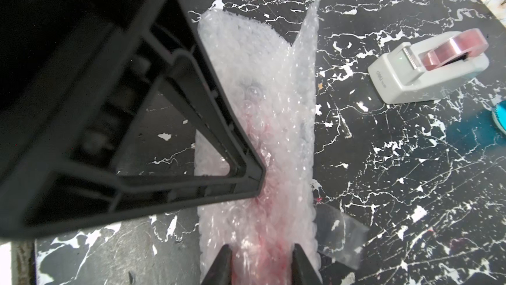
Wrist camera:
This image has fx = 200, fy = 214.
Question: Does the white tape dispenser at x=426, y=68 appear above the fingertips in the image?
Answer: yes

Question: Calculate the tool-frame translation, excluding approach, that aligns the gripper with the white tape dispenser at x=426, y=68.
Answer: 18.0 centimetres right, then 6.0 centimetres up

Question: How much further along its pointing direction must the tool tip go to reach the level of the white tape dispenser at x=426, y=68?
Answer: 16.6 centimetres

